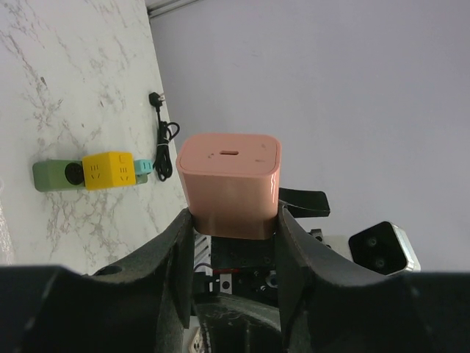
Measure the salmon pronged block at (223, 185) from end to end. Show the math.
Actual size ≈ 4.0 cm
Opposite edges: (181, 183), (278, 188)
Size in the image = √((278 − 181)² + (188 − 183)²) = 97 px
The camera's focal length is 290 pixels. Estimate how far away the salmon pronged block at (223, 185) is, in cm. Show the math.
Depth = focal length × actual size ÷ size in the image = 290 × 4.0 ÷ 97 = 12.0 cm
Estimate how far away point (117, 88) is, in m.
0.652
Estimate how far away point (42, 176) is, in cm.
42.6
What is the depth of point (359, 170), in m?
0.804
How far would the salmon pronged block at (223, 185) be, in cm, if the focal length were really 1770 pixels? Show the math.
Depth = focal length × actual size ÷ size in the image = 1770 × 4.0 ÷ 97 = 73.0 cm
